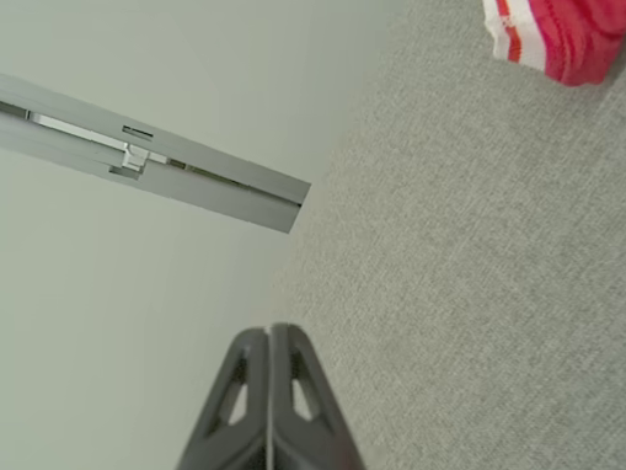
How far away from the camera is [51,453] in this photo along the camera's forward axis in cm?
92.0

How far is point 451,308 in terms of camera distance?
245mm

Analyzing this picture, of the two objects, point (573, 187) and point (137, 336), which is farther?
point (137, 336)

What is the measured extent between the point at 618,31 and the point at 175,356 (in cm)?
77.7

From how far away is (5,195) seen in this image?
724 mm

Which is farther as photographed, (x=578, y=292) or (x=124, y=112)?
(x=124, y=112)

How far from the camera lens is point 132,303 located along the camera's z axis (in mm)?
826

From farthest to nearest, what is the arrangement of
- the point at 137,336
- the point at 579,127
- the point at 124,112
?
1. the point at 137,336
2. the point at 124,112
3. the point at 579,127

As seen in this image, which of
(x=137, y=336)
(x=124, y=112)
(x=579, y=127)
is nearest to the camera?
(x=579, y=127)

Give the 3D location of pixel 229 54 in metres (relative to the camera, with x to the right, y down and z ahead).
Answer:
(-0.097, -0.205, 0.712)

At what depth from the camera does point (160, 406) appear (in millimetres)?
917

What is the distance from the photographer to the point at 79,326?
825 millimetres

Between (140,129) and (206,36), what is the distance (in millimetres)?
132

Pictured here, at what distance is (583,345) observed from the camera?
18.7 centimetres

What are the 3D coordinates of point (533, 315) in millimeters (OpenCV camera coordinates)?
(72, 27, 207)

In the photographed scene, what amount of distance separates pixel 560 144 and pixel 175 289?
67.5 cm

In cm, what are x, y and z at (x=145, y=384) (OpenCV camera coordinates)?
(-25.5, 22.9, 89.1)

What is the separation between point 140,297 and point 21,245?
0.17m

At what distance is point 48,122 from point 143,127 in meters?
0.11

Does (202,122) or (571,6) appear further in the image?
(202,122)

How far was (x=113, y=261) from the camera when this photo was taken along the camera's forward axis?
79.3 centimetres

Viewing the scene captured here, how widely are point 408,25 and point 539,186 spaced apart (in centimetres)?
18.9

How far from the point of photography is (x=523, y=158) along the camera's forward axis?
0.24 metres
